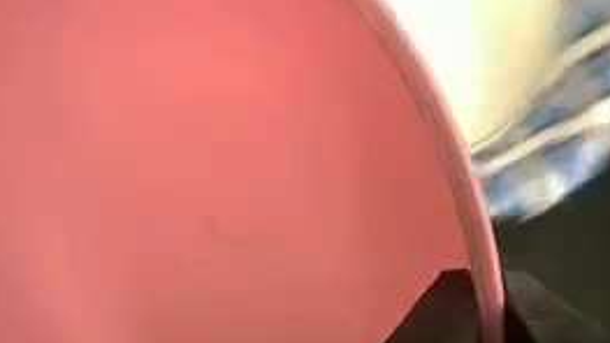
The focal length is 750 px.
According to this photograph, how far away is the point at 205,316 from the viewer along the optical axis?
13.8cm

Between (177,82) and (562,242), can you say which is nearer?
(177,82)

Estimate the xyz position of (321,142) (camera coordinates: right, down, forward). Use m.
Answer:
(0.003, -0.005, 0.120)

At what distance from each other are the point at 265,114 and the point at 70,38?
3.3 cm

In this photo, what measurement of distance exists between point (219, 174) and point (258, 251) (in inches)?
0.57

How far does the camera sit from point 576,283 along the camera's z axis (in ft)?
0.926

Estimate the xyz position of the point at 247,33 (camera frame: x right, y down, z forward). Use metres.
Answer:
(-0.008, -0.021, 0.118)

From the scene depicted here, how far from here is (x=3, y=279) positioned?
0.145 metres

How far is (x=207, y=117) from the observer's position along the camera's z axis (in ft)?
0.418

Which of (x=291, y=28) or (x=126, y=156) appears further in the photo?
(x=126, y=156)

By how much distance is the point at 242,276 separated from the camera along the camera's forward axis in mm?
134

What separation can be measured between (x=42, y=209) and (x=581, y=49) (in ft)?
0.641

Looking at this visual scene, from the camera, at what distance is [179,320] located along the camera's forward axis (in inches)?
5.50

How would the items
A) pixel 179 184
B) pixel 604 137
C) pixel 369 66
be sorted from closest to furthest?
pixel 369 66 < pixel 179 184 < pixel 604 137

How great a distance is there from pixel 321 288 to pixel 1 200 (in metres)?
0.059

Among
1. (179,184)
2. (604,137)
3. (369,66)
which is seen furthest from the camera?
(604,137)

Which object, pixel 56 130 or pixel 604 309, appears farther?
pixel 604 309

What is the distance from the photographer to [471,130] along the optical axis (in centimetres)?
27.6

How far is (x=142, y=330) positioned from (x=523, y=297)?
7.3 centimetres

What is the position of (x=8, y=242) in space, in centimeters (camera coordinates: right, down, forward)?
(-5.2, 1.3, 14.4)

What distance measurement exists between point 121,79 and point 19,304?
4.7 centimetres

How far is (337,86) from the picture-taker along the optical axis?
11.5 centimetres

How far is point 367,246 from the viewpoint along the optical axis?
12.1cm
